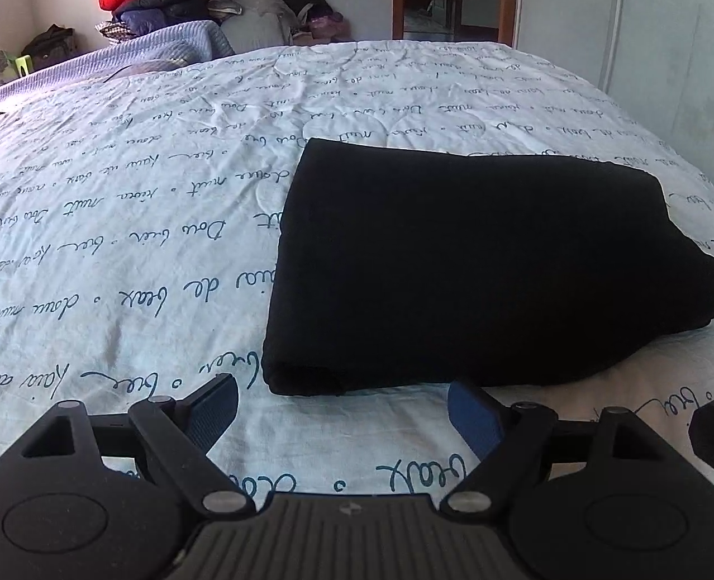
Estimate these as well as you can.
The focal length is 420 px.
- estimated depth of the spot at (500, 22): 141.7cm.
- excess range of the spot at (305, 37) relative to the spot at (241, 395): 183.4cm.
- range to the spot at (87, 100): 60.0cm.
- which nearer the spot at (408, 58) vs the spot at (201, 570): The spot at (201, 570).
- viewer distance to the spot at (539, 412): 9.5cm.
- real distance the spot at (201, 570) to the spot at (241, 395): 15.0cm.
